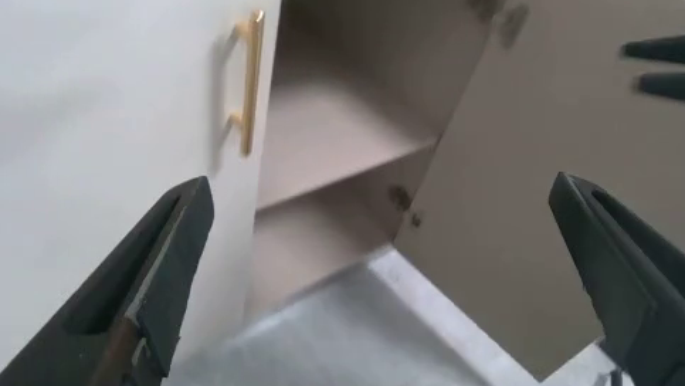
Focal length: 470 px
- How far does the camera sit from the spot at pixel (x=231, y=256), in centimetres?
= 60.6
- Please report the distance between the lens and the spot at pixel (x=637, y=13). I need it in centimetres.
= 51.7
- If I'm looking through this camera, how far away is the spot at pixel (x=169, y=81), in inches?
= 13.8
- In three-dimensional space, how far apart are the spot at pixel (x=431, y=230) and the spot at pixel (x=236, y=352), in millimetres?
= 425
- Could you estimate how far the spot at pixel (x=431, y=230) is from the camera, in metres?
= 0.859
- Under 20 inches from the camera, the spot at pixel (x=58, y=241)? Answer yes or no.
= yes
